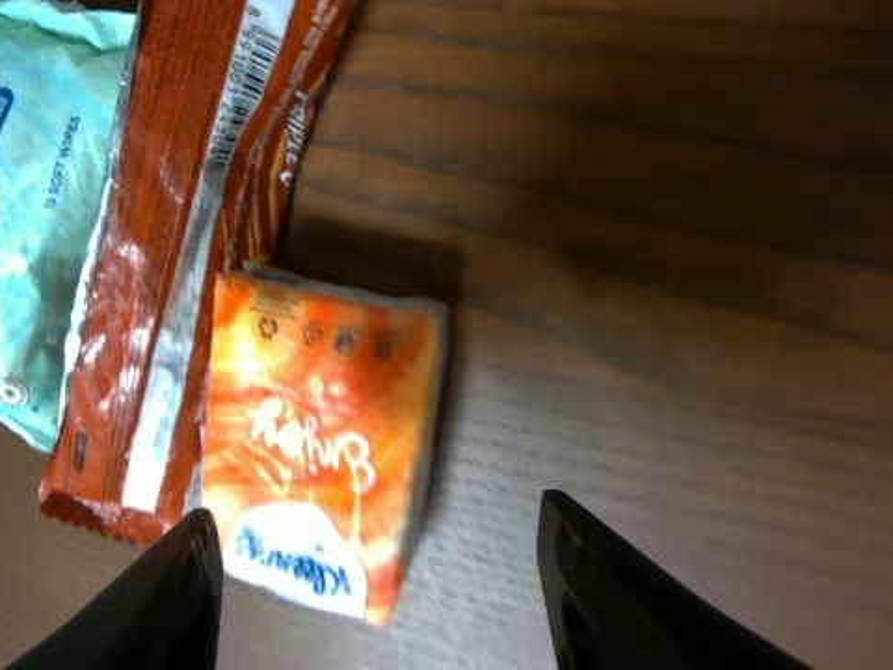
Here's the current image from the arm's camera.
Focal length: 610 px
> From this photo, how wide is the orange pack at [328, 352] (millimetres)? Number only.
52
